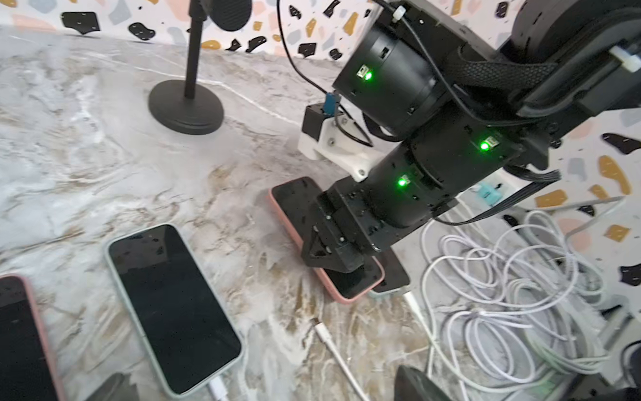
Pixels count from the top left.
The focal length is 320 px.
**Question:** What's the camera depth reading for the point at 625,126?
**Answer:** Its depth is about 0.603 m.

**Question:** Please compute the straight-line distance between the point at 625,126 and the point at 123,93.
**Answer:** I'd say 0.773 m.

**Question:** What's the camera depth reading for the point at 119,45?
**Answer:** 0.480 m or so.

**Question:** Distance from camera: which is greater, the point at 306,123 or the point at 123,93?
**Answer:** The point at 123,93 is further away.

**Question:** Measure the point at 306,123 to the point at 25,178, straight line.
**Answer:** I get 0.286 m.

